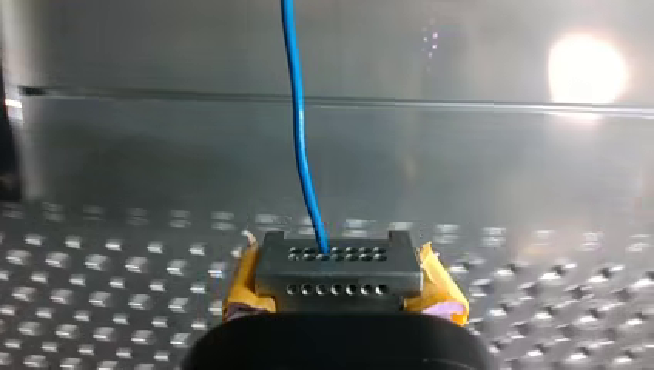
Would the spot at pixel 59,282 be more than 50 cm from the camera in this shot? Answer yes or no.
no
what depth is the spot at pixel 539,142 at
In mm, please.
approx. 189 mm
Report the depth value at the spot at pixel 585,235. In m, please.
approx. 0.199 m
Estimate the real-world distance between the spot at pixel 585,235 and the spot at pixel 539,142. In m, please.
approx. 0.046 m
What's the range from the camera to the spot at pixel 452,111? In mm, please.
approx. 188 mm
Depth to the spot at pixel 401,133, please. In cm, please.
approx. 19.2 cm
